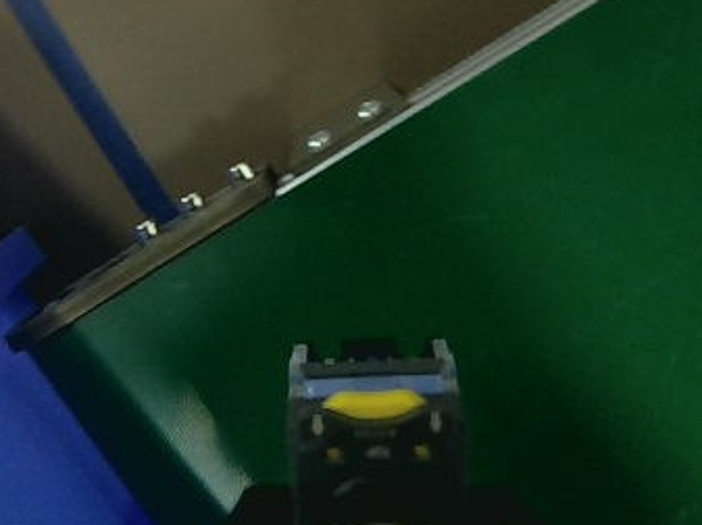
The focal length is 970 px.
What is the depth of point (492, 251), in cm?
24.0
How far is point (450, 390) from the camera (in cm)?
16.0
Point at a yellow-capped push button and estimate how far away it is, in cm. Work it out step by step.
Position in the image: (388, 405)
Edges: (323, 405), (423, 405)
Apparent size = 423 - 323 = 100 px
Physical size ~ 1.6 cm
Distance = focal length * physical size / apparent size = 970 * 1.6 / 100 = 15.5 cm
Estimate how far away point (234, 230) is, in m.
0.239
